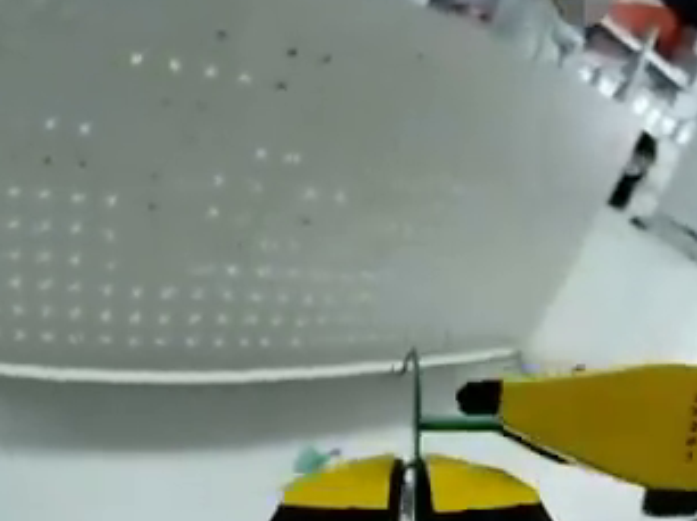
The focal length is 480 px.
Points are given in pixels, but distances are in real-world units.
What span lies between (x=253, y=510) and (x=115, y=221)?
245 mm

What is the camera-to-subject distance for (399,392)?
528 mm

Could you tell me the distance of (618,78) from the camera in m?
3.325

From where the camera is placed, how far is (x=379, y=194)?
1.356 feet

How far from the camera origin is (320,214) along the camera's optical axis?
40.1cm

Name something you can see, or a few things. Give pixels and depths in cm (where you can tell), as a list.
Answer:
- thin metal hook (417, 406)
- white perforated panel (235, 174): 35.0 cm
- white table (53, 515): 27.2 cm

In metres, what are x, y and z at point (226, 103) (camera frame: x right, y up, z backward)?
(-0.087, 0.107, -0.317)

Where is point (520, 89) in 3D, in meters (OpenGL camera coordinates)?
(0.158, 0.158, -0.410)

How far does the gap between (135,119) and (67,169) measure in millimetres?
62

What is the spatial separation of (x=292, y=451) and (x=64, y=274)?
0.244m

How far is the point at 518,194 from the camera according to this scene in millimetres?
486

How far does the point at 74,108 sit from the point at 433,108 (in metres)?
0.280

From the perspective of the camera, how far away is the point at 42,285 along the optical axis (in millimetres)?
330

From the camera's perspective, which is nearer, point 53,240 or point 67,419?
point 53,240

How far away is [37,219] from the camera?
30.2 cm

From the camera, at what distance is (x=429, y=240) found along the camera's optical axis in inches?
18.41

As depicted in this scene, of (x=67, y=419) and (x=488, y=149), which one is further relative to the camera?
(x=488, y=149)
